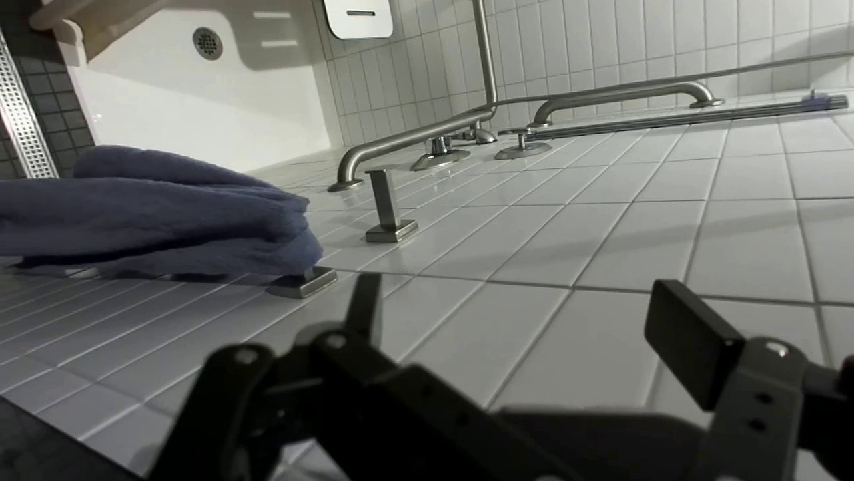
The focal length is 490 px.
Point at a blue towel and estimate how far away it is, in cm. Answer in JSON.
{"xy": [160, 208], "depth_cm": 51.2}
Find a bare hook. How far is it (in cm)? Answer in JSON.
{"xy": [387, 200], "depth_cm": 55.2}
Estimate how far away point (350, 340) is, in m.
0.114
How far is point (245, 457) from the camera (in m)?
0.080
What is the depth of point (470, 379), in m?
0.272
